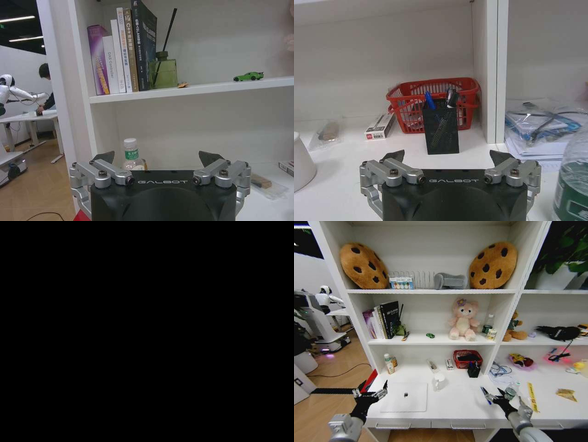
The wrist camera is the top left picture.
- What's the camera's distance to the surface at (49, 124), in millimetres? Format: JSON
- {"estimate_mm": 4172}
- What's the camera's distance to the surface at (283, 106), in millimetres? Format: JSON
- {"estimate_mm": 682}
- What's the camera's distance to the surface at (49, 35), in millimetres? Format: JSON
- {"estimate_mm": 717}
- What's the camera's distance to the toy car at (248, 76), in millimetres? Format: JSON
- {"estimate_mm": 528}
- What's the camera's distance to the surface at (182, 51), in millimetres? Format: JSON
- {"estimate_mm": 681}
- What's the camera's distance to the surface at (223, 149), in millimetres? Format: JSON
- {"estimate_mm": 732}
